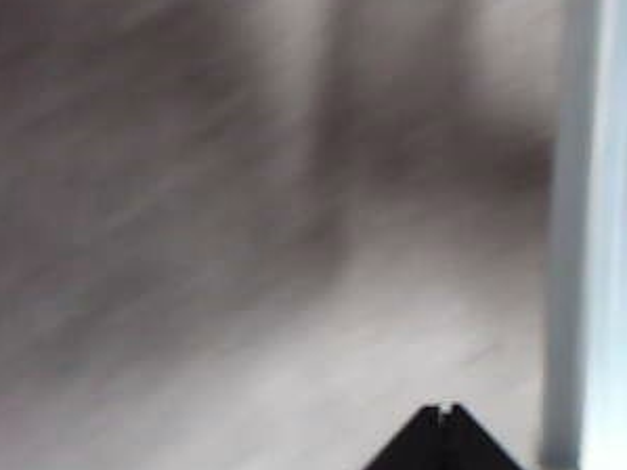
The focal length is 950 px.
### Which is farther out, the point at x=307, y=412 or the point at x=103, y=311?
the point at x=307, y=412

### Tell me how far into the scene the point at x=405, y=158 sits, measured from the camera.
170 mm

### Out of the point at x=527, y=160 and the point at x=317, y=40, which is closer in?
the point at x=317, y=40

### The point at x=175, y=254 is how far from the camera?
143 mm

